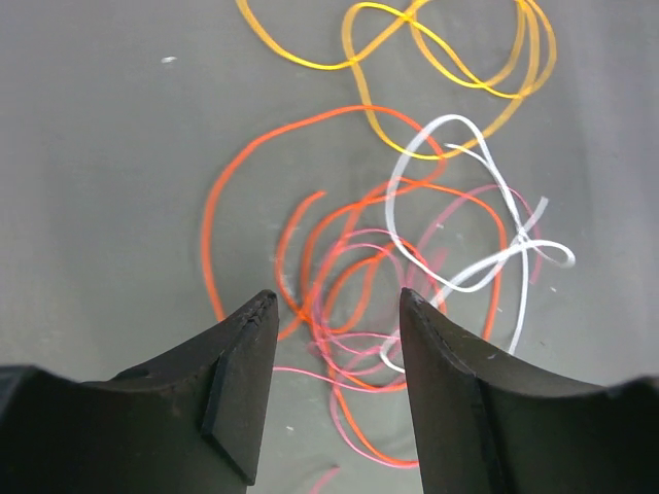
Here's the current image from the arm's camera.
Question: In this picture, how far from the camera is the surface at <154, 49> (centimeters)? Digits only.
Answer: 17.8

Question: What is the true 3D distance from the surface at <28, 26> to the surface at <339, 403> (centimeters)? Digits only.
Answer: 21.8

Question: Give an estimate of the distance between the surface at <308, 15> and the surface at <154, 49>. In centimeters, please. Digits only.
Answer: 8.1

